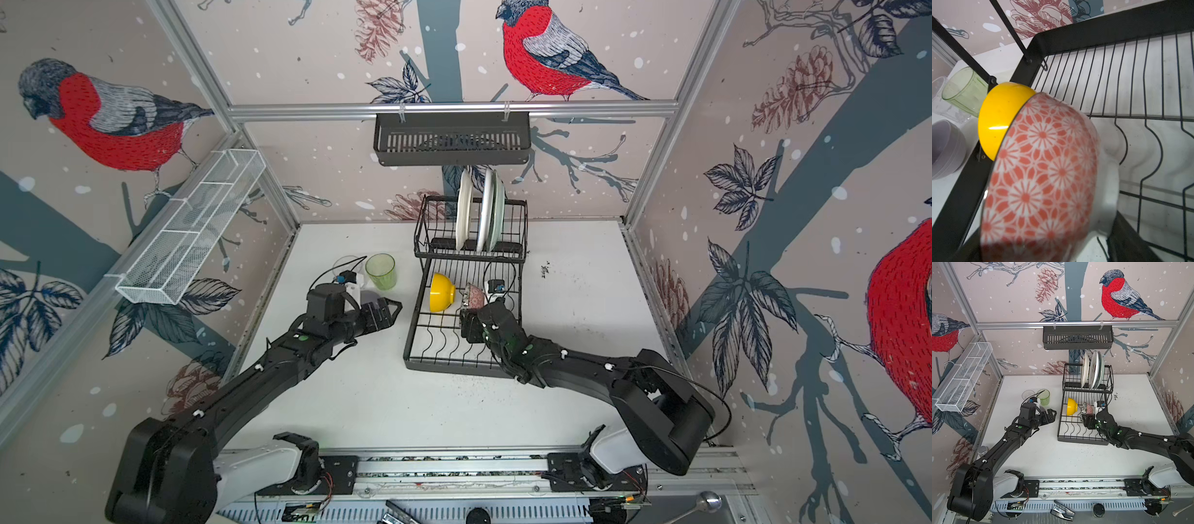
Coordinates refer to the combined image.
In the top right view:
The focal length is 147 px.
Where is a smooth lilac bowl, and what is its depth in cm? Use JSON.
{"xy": [934, 152], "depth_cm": 32.6}
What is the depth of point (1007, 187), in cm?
6.1
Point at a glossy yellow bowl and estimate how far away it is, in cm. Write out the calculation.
Position in the image: (1000, 118)
Endpoints: (980, 143), (1018, 83)
Size in pixels = sqrt((1018 - 980)**2 + (143 - 83)**2) = 71 px
True size ~ 8.3 cm
Depth = focal length * true size / size in pixels = 147 * 8.3 / 71 = 17.2 cm
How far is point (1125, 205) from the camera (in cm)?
17.1
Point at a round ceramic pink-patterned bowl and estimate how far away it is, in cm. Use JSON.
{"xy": [1043, 170], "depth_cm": 6.4}
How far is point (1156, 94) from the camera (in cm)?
20.7
